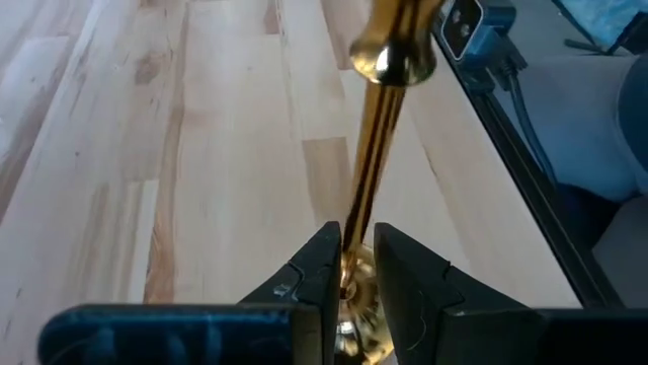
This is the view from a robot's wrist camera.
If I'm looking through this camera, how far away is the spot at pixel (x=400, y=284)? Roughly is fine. 3 inches
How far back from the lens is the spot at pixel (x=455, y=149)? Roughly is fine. 9 inches
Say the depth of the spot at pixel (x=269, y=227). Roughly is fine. 8 inches
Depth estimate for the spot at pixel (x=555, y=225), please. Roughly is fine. 8 inches
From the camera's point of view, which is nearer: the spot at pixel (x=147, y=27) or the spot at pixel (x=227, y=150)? the spot at pixel (x=227, y=150)
